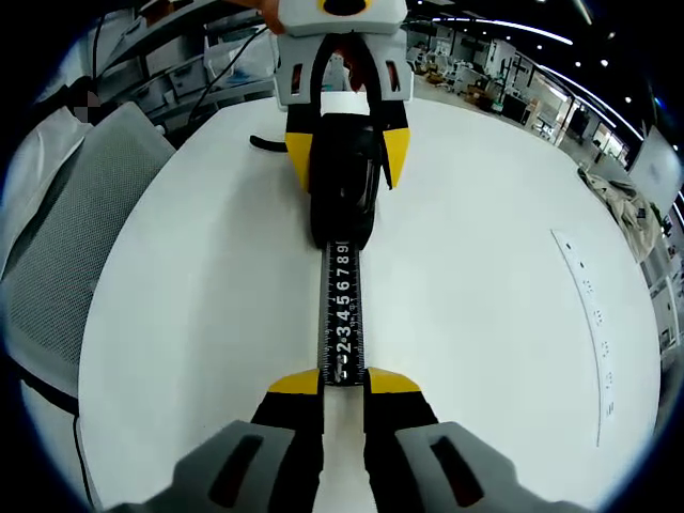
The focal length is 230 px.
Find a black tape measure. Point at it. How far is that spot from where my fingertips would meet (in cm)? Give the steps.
Where the fingertips would meet: pixel (352, 367), depth ≈ 12.5 cm
Black tape measure: pixel (343, 366), depth ≈ 11.6 cm
Ahead = object depth − fingertip depth = 11.6 − 12.5 = -0.9 cm
Right of the fingertips ≈ -0.5 cm
Down from the fingertips ≈ -0.6 cm
Total distance = √(ahead² + right² + down²) = √((-0.9)² + (-0.5)² + (-0.6)²) = 1.2 cm
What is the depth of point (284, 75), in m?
0.11
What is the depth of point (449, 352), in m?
0.13
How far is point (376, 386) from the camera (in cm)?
8.4
